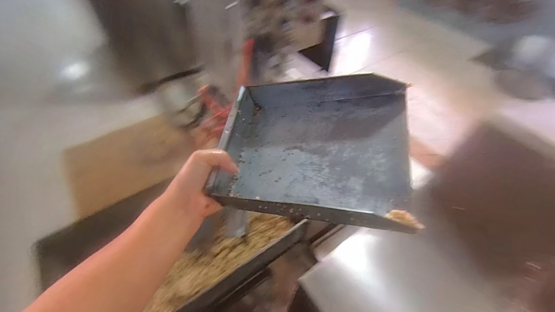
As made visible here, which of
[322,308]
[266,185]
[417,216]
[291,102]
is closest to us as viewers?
[266,185]

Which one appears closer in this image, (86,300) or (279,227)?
(86,300)

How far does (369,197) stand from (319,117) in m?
0.154

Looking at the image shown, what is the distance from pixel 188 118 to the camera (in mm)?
2291

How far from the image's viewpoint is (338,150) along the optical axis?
37.8 centimetres

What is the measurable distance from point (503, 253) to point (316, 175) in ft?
1.602

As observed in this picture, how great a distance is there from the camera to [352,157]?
1.193ft

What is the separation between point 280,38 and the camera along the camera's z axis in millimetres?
1022

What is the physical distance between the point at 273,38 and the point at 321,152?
0.751 m

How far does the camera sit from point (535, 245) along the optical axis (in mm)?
497

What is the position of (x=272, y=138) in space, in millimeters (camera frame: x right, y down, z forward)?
(-8, -29, 431)

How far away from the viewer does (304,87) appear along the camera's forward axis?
41.6cm

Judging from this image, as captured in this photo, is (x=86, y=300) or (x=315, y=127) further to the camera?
(x=315, y=127)

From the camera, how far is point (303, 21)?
107.2cm

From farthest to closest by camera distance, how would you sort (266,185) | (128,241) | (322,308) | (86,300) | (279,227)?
(279,227), (322,308), (266,185), (128,241), (86,300)

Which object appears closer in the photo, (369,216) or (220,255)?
(369,216)

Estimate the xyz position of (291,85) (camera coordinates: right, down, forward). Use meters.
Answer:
(0.023, -0.116, 0.419)

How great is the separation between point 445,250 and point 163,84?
2591 mm

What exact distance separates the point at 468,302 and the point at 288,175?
51.3cm

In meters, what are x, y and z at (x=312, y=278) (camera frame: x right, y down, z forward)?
(0.070, 0.249, 0.518)

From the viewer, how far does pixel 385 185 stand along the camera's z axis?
12.91 inches

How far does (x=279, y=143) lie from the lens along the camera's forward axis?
421 mm

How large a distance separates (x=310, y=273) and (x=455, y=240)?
378 mm
